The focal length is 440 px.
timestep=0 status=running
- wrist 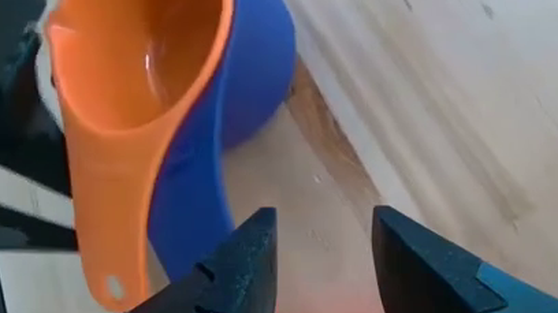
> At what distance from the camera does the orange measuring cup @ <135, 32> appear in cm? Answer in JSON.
{"value_cm": 18.2}
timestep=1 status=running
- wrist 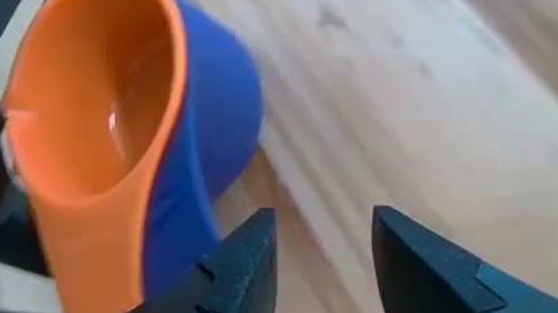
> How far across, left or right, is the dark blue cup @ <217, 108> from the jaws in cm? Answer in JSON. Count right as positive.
{"right_cm": -3.2}
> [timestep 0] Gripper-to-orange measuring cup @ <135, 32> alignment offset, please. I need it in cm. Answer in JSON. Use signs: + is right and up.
{"right_cm": -7.3, "up_cm": 3.7}
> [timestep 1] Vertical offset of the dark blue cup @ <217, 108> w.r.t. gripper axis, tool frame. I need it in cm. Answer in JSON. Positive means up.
{"up_cm": 1.9}
